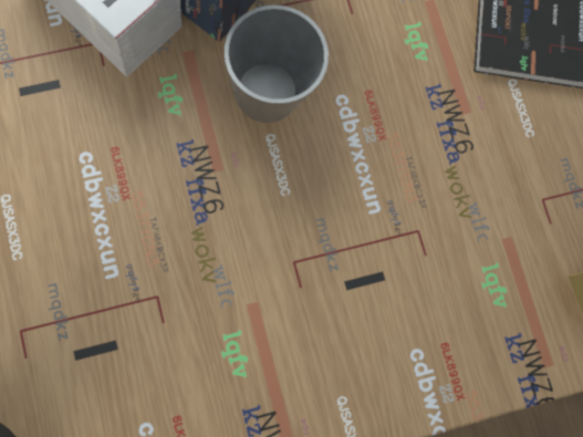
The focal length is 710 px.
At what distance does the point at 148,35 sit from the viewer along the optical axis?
562 mm

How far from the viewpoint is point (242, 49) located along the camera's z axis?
0.563 metres

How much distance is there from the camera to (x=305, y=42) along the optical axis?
55.4 cm

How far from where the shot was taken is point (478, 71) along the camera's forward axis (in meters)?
0.632

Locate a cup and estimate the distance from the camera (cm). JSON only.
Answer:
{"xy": [274, 61], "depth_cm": 60.0}

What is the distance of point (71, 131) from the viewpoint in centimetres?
57.7

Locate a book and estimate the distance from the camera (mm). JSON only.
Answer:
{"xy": [578, 22], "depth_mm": 639}

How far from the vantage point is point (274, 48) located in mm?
582

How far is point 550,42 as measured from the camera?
0.632 metres

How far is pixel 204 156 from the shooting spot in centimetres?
58.8
